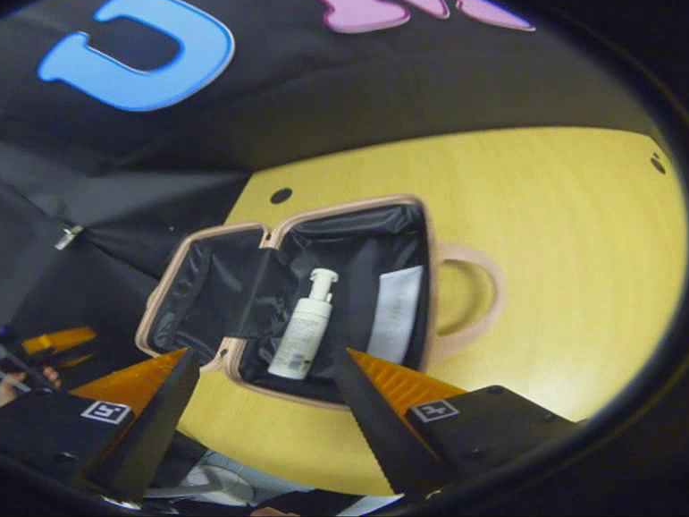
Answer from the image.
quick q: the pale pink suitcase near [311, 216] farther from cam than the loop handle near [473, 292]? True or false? true
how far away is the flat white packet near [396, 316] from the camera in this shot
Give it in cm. approximately 30.1 centimeters
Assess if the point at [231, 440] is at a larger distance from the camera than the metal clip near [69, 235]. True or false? false
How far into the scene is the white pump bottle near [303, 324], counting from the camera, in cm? approximately 31.7 centimeters
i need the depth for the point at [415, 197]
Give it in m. approximately 0.321 meters
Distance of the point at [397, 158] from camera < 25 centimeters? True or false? false
